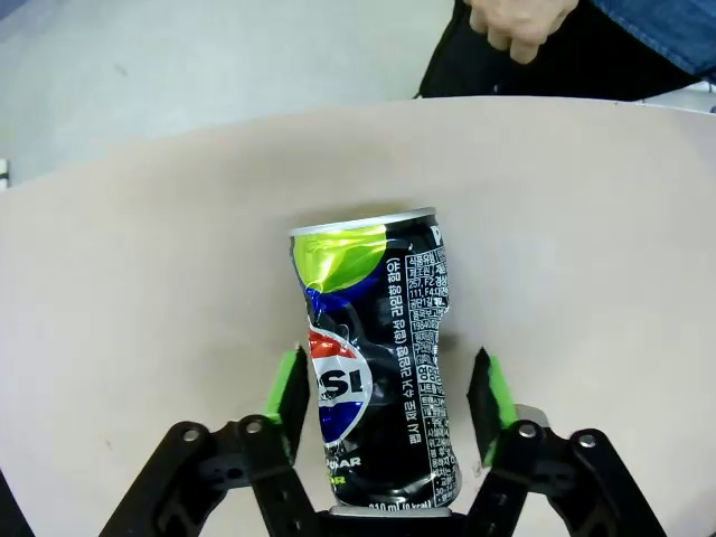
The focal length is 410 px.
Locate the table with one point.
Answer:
[134, 280]

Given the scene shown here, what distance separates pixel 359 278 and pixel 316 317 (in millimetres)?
19

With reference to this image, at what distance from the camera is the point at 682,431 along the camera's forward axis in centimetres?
16.3

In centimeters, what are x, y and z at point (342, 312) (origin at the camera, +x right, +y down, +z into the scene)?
(-0.2, 1.1, 12.6)

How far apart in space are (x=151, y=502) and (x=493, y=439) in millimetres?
89

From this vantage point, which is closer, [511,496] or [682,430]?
[511,496]

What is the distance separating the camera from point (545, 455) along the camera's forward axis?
89mm

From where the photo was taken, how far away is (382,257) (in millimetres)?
126

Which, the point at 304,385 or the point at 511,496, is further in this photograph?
the point at 304,385

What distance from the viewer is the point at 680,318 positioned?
0.160 meters

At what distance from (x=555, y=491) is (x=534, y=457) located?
18 millimetres

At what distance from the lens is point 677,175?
0.529 ft

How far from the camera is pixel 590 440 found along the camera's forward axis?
0.293 feet

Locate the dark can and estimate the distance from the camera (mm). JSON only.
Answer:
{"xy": [375, 358], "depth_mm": 125}

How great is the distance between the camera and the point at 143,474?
80 millimetres

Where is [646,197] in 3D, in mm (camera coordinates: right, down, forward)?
(145, -39, 158)

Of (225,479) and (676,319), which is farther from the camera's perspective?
(676,319)

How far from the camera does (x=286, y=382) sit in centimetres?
12.3

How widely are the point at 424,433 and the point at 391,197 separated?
0.085m
